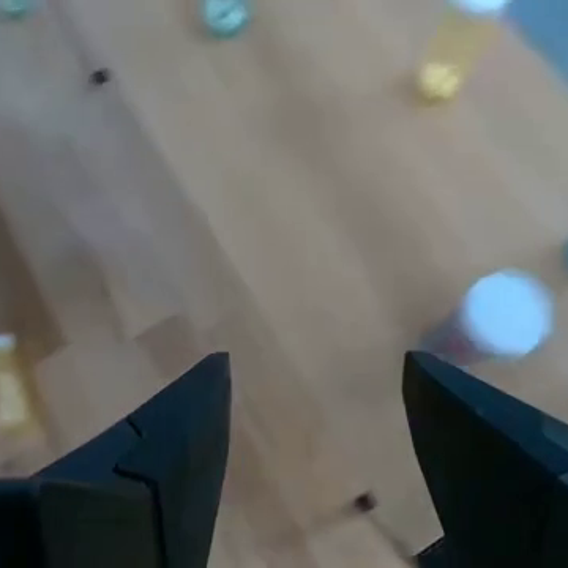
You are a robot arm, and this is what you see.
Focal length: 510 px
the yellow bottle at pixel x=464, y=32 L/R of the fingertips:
Right.
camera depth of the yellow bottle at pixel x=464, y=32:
216 millimetres.
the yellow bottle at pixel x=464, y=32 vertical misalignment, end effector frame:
80 millimetres up.
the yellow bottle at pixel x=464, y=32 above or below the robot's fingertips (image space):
Above.
